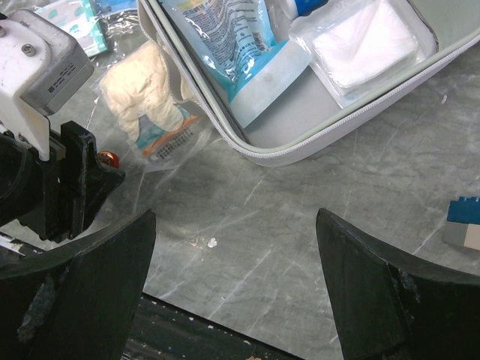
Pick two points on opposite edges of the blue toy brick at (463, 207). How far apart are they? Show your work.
Real span ~ 2.3 cm
Edges: (463, 223), (464, 197)
Span in the image = sqrt((464 - 463)**2 + (223 - 197)**2) = 26 px
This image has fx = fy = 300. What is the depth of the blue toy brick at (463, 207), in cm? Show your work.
Depth = focal length * real span / span in the image = 300 * 2.3 / 26 = 26.5 cm
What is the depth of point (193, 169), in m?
0.301
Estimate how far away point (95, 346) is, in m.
0.091
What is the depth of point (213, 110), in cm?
22.1
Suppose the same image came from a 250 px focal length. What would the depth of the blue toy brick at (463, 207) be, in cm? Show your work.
Depth = focal length * real span / span in the image = 250 * 2.3 / 26 = 22.1 cm
